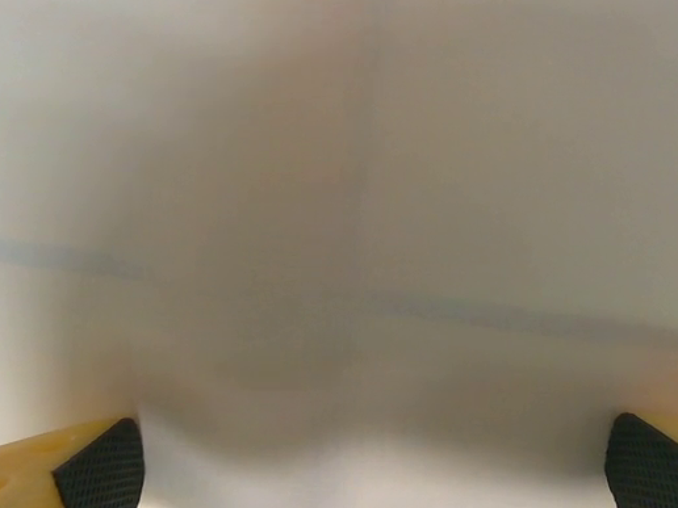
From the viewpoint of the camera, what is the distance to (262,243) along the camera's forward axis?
85mm

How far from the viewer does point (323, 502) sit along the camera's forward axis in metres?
0.096

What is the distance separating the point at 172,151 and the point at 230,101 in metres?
0.012

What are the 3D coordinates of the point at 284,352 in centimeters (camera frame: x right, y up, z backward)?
(-0.9, -1.7, -9.0)

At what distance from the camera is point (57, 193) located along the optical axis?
8.6cm

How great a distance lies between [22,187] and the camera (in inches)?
3.38

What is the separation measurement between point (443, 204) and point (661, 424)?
0.049m

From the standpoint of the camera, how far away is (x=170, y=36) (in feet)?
0.257

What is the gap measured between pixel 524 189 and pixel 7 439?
0.102 metres

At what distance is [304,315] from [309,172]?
0.024m

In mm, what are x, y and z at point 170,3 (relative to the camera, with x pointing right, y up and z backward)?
(-25, 37, -77)

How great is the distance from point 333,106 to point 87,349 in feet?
0.195

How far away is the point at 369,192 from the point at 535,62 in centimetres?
3.1

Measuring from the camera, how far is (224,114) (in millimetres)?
81

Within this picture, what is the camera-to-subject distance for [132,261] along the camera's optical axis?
0.287 feet

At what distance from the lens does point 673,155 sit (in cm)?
7.7

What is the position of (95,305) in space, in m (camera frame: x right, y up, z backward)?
(-0.041, -0.009, -0.090)

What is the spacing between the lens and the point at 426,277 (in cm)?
8.5
